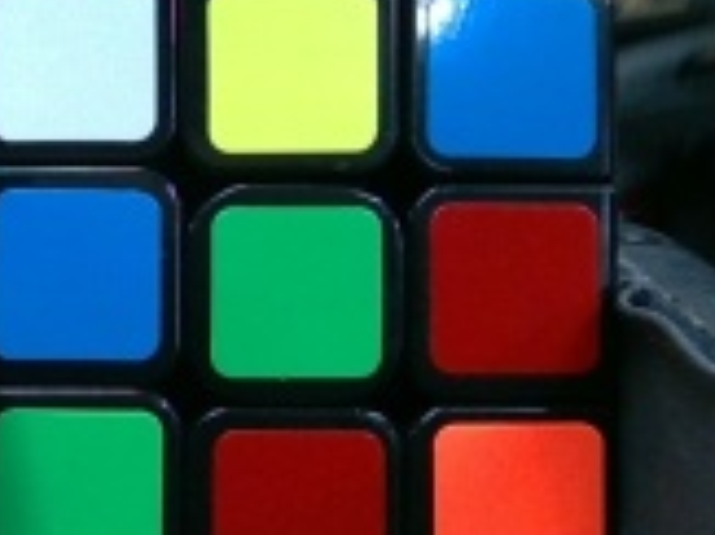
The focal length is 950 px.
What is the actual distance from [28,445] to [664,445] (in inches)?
2.24

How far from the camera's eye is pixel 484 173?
94 millimetres

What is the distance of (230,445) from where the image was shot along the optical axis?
0.292 feet

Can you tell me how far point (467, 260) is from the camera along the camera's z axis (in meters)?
0.093

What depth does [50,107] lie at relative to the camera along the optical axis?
8.8cm

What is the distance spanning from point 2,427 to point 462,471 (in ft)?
0.143

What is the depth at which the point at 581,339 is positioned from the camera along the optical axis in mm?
96

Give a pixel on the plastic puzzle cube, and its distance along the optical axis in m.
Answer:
(296,282), 0.091 m

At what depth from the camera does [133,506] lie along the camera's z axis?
0.088 meters

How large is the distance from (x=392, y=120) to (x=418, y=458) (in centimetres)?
3.2

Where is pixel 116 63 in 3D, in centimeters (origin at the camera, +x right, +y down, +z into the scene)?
(-2.3, -2.0, 8.8)

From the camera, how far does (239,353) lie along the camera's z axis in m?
0.090

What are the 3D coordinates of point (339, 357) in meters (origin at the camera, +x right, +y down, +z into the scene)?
(-0.002, 0.009, 0.092)

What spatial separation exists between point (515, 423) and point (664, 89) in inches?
3.43

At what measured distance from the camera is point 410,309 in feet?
0.306
